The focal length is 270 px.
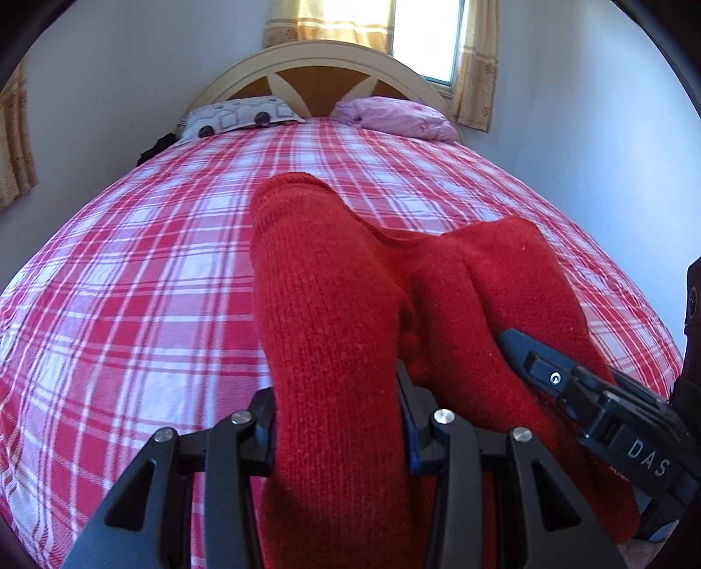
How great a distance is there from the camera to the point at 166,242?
29.3cm

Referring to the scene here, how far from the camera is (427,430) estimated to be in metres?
0.073

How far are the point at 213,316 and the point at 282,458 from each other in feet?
0.584

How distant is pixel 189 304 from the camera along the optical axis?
0.222m

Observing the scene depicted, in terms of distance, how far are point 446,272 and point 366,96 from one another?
1.560 meters

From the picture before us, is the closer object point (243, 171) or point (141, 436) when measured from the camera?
point (141, 436)

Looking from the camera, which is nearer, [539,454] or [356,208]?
[539,454]

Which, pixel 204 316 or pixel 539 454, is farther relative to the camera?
pixel 204 316

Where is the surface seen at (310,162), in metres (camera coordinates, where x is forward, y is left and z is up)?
(0.559, 0.073, 0.315)

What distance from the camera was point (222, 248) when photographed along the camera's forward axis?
0.937 feet

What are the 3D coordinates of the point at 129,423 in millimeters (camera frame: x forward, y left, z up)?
(131, 152, -89)

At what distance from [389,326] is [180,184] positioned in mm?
558

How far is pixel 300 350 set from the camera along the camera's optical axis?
8.9 cm

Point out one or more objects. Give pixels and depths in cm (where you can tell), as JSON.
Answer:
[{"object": "bed", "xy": [132, 285], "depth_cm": 23.4}, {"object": "patterned pillow", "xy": [237, 116], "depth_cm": 90.3}, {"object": "headboard", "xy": [316, 66]}, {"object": "pink pillow", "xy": [394, 116], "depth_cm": 97.2}, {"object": "red knitted garment", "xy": [333, 307], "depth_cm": 9.7}]

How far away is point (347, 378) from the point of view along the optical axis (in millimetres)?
82

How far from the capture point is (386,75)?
1115mm

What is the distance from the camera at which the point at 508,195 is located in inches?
22.76

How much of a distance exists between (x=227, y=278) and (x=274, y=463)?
0.218 m
